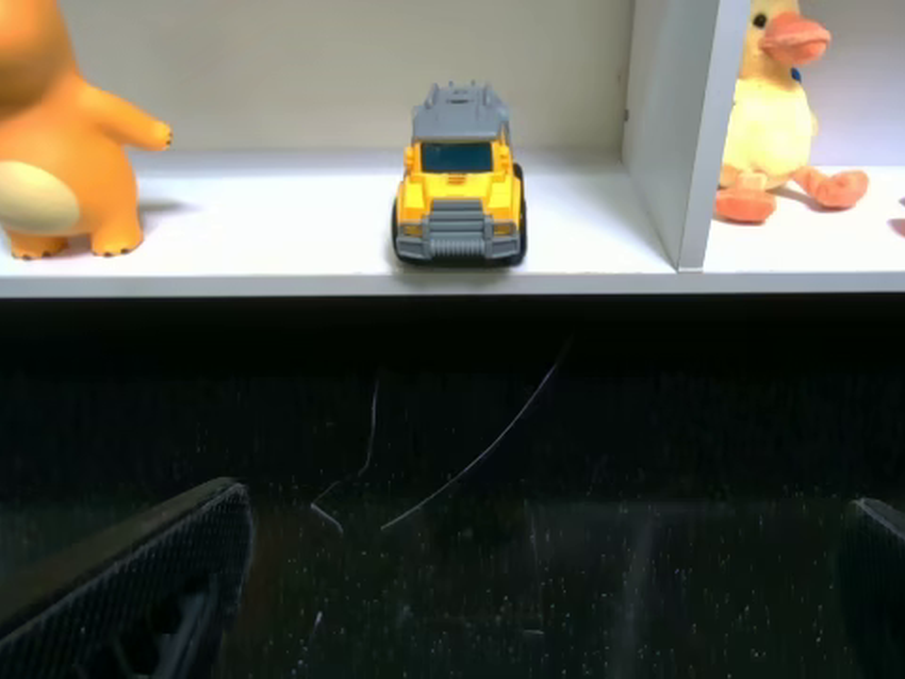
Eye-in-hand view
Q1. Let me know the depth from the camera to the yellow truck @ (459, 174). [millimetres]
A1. ~280 millimetres.

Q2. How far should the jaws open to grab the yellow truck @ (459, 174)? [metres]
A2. ~0.054 metres.

